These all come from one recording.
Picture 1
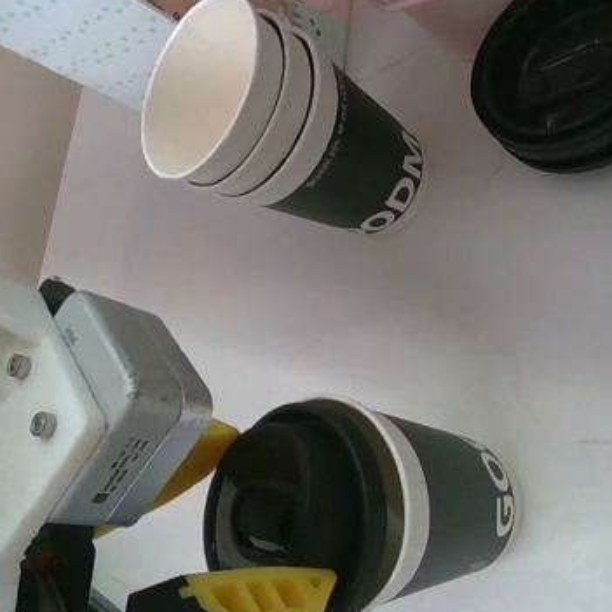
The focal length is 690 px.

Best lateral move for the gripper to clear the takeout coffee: left.
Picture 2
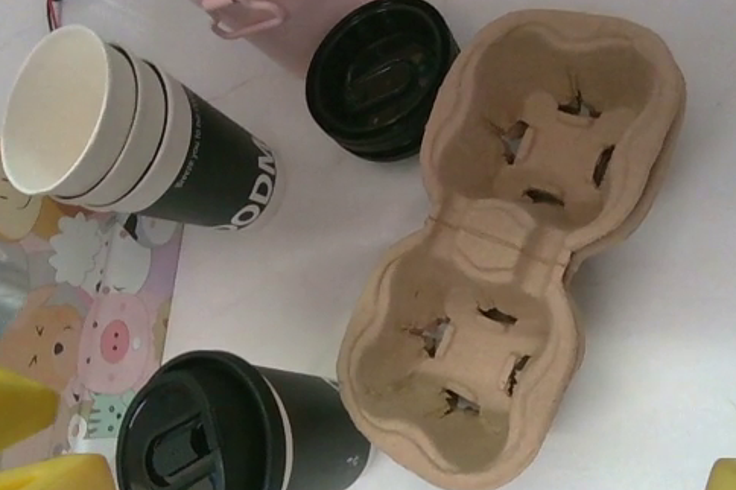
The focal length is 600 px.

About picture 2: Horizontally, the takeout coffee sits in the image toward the left.
